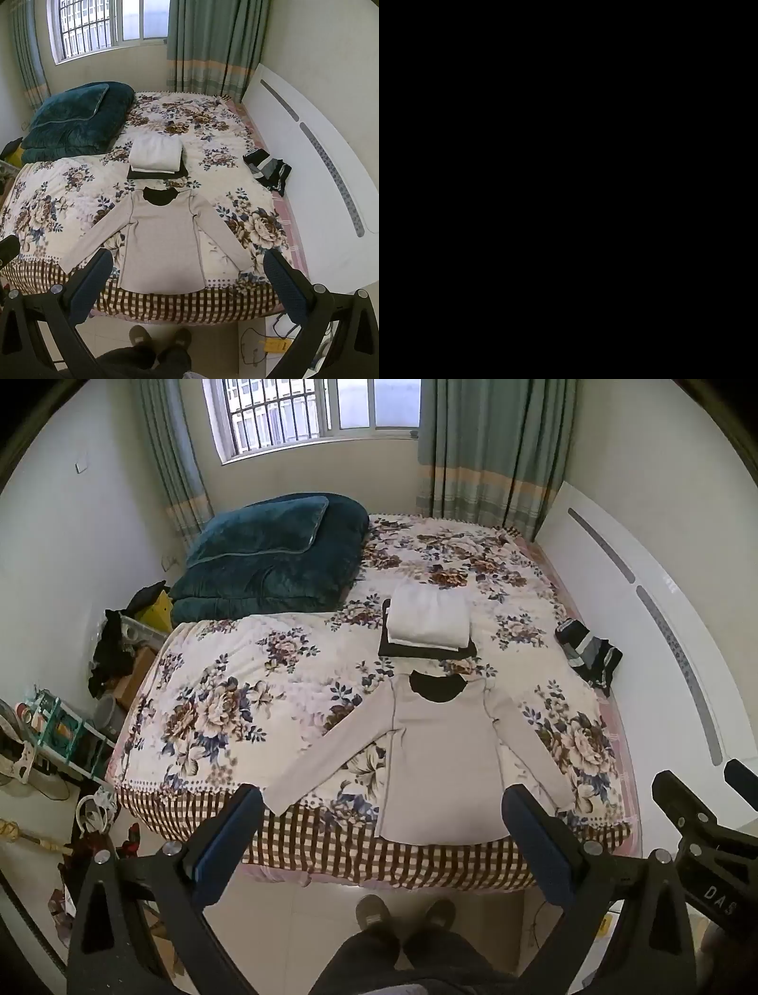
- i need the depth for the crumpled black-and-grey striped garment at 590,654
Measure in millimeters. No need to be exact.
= 874
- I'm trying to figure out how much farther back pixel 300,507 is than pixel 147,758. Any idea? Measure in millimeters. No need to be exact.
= 314
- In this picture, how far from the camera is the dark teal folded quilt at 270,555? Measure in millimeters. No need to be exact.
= 1012
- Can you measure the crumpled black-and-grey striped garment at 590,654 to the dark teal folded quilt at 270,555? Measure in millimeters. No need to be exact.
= 1304
